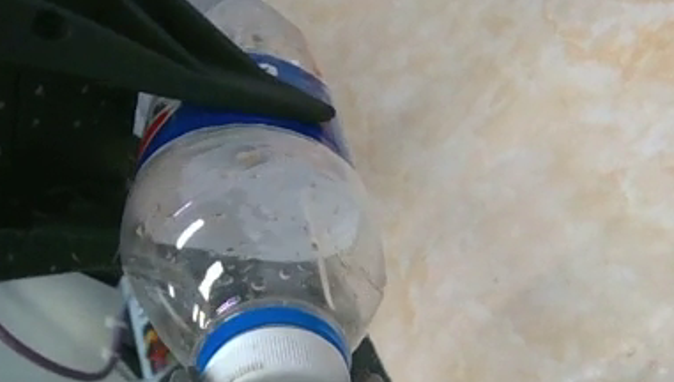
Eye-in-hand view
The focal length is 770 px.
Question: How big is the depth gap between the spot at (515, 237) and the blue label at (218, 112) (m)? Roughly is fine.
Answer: around 0.19m

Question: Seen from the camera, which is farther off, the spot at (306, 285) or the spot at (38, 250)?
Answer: the spot at (38, 250)

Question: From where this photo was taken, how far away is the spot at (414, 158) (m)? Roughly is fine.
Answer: around 0.48m

